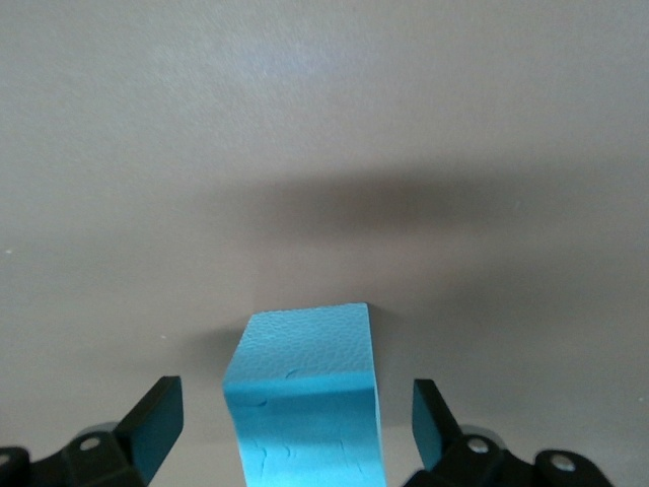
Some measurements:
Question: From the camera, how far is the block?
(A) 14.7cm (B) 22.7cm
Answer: A

